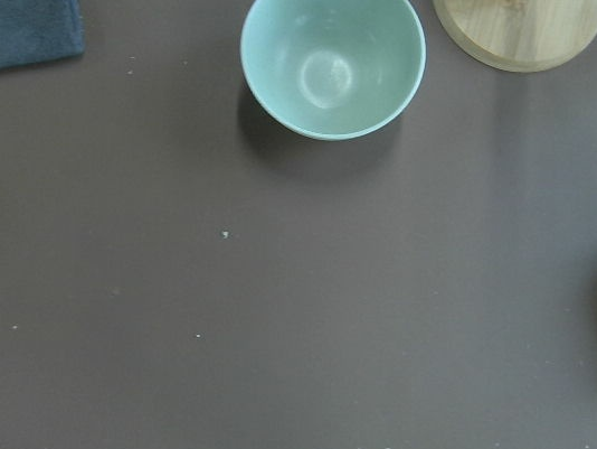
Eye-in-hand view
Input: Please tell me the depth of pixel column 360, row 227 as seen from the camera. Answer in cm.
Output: roughly 41.7 centimetres
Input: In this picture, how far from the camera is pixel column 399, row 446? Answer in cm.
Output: roughly 39.4 centimetres
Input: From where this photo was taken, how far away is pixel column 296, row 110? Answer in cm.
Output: roughly 41.9 centimetres
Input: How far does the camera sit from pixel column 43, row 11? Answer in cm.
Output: roughly 43.3 centimetres
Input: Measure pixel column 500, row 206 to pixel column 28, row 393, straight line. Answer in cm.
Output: roughly 39.6 centimetres
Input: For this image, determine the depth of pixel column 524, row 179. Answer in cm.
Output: roughly 42.5 centimetres
